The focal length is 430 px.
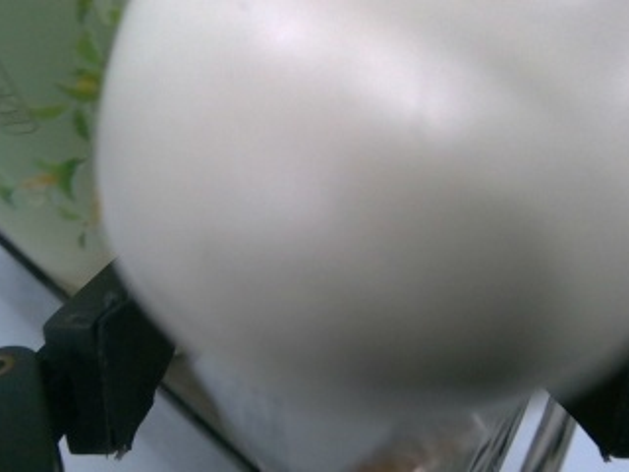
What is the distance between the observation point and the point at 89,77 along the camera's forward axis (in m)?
0.08

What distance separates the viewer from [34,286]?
22.2 centimetres

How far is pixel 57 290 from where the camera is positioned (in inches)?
5.38

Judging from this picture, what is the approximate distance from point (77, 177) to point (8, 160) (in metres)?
0.01

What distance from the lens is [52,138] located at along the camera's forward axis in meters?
0.09

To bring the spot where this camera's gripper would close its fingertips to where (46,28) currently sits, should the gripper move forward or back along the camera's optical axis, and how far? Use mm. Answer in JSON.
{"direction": "back", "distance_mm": 38}

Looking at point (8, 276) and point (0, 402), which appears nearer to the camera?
point (0, 402)

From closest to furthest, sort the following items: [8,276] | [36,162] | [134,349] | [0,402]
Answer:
1. [0,402]
2. [134,349]
3. [36,162]
4. [8,276]

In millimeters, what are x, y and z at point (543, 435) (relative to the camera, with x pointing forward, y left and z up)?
(184, -98, -85)

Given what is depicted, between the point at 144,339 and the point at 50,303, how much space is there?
0.575 ft

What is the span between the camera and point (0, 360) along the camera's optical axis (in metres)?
0.06

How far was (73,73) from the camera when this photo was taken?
7.6cm

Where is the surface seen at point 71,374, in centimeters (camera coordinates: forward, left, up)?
(6.6, 3.8, -2.2)

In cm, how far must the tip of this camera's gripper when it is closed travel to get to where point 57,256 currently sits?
8.3

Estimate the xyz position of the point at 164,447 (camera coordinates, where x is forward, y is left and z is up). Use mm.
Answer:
(179, 64, -90)

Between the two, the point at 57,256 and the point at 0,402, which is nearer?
the point at 0,402

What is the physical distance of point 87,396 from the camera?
0.07 meters

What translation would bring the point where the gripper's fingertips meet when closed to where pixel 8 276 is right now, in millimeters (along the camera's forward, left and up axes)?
(114, 172, -15)

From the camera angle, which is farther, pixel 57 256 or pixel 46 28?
pixel 57 256

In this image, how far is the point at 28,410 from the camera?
52 millimetres

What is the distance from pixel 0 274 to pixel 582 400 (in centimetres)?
26.5

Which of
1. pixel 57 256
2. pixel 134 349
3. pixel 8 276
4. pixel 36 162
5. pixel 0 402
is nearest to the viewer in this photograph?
pixel 0 402

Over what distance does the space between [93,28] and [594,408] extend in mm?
107

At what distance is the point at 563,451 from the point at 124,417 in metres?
0.18

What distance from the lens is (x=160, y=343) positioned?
0.08 metres
